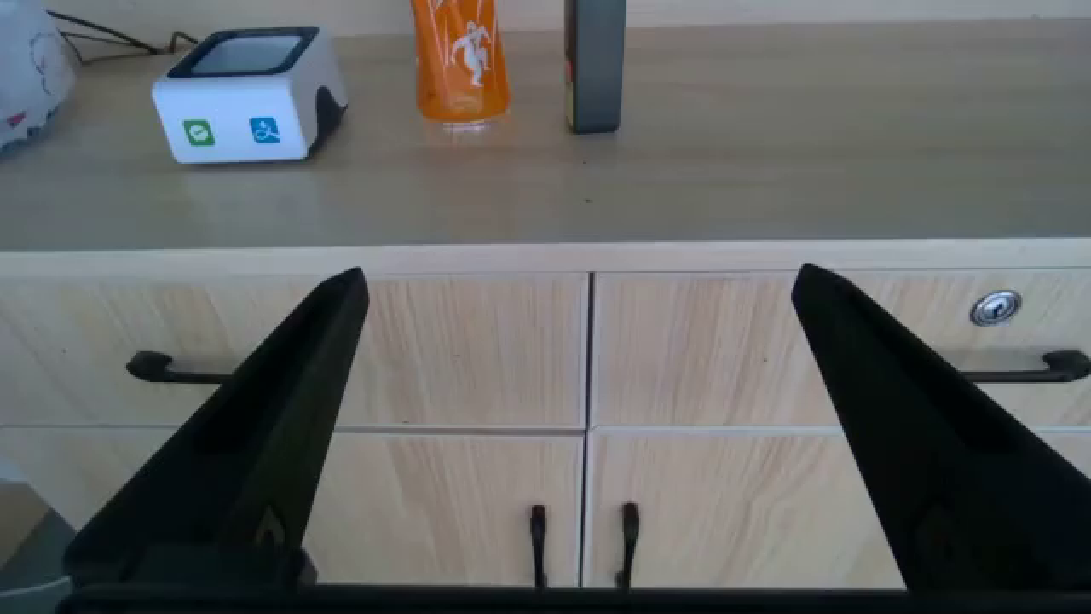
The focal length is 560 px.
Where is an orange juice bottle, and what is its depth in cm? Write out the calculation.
Pixel: (461, 62)
Edge pixels: (419, 63), (504, 57)
Apparent span = sqrt((504 - 419)**2 + (63 - 57)**2) = 85 px
Physical span ~ 5.8 cm
Distance from the camera = focal length * physical span / apparent span = 560 * 5.8 / 85 = 38.2 cm
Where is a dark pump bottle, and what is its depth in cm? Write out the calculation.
Pixel: (595, 69)
Edge pixels: (566, 67), (623, 67)
Apparent span = 623 - 566 = 57 px
Physical span ~ 3.9 cm
Distance from the camera = focal length * physical span / apparent span = 560 * 3.9 / 57 = 38.3 cm
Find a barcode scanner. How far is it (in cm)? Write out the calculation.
Pixel: (248, 116)
Edge pixels: (154, 99), (345, 91)
Apparent span = sqrt((345 - 154)**2 + (99 - 91)**2) = 191 px
Physical span ~ 13.2 cm
Distance from the camera = focal length * physical span / apparent span = 560 * 13.2 / 191 = 38.7 cm
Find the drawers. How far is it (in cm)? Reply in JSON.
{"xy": [461, 348], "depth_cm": 35.9}
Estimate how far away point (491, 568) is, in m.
0.544
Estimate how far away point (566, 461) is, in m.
0.430
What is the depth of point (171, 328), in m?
0.349
